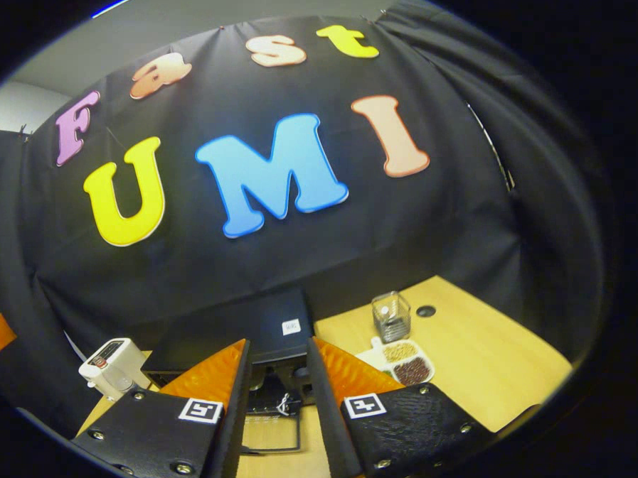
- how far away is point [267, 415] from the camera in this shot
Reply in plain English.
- I'd estimate 28 cm.
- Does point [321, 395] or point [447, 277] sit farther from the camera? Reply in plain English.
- Point [447, 277].
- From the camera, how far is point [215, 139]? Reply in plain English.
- Point [215, 139] sits about 51 cm away.
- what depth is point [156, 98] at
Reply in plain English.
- I'd say 44 cm.
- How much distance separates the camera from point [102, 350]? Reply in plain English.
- Close to 36 cm.
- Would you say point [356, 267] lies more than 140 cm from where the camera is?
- Nope.
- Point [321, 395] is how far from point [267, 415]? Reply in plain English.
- Roughly 35 cm in a straight line.
